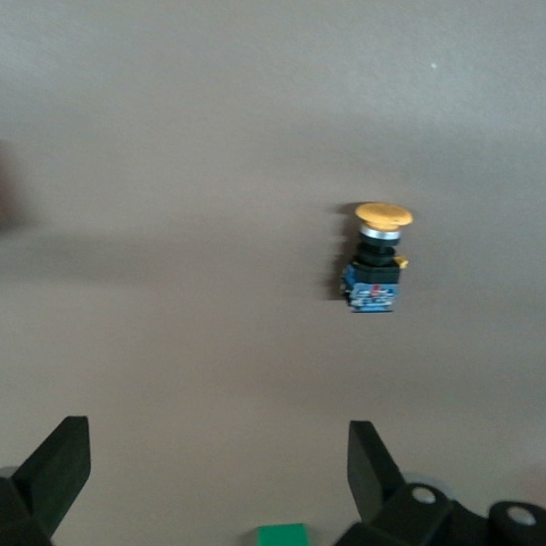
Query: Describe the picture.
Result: A small device with a yellow round top, black middle and blue base lies on a plain grey-beige surface, with black gripper fingers and part of a green object at the bottom edge.
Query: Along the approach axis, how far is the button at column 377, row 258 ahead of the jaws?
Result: 15.7 cm
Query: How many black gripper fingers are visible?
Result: Two fingers
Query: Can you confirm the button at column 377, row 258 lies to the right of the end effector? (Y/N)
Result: Y
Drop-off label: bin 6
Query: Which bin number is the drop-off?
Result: Bin 6
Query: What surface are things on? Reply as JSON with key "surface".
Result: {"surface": "plain grey-beige surface"}
